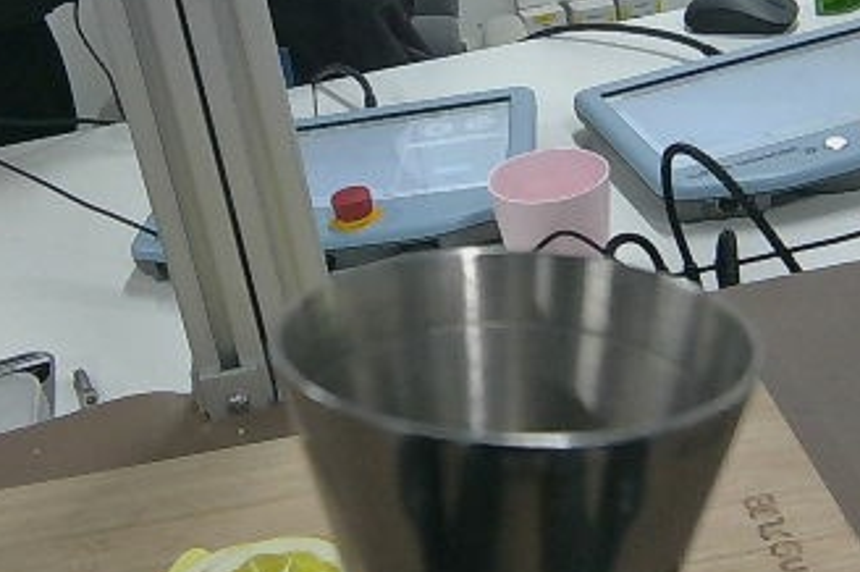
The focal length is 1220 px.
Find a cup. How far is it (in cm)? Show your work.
Pixel: (551, 187)
Endpoints: (494, 202), (609, 202)
Span in the image = 609 − 494 = 115 px
Actual span ≈ 6.9 cm
Distance = focal length × actual span ÷ span in the image = 1220 × 6.9 ÷ 115 = 73.2 cm
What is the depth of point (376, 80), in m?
1.183
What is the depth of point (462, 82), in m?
1.136
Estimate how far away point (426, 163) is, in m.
0.926
